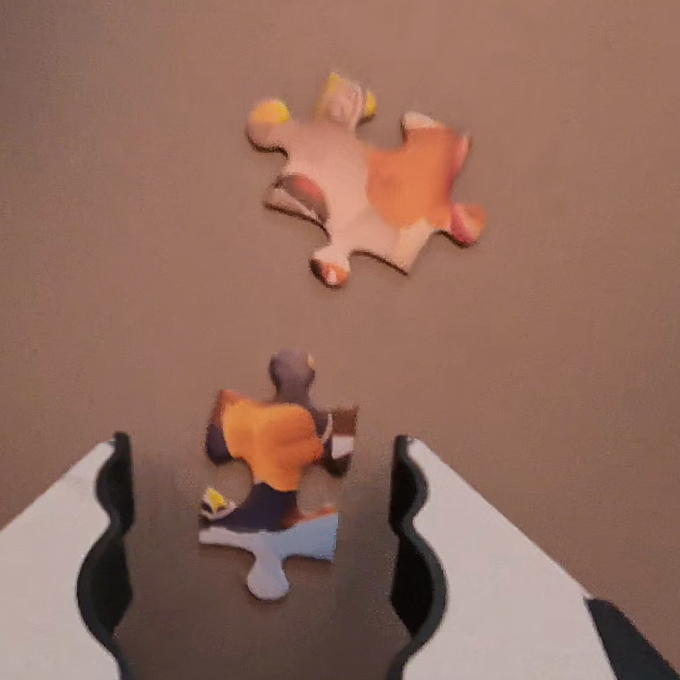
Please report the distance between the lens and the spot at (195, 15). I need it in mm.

Around 183 mm.

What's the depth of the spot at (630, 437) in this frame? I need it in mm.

Approximately 172 mm.

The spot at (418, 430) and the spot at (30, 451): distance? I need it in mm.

96 mm or so.

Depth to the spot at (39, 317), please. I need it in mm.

Depth: 169 mm.

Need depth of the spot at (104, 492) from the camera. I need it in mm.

The camera is 109 mm from the spot at (104, 492).

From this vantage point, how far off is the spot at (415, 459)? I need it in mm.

I'd say 124 mm.

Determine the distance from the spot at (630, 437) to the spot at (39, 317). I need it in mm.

Best guess: 145 mm.

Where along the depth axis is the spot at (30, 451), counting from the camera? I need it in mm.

That's 163 mm.

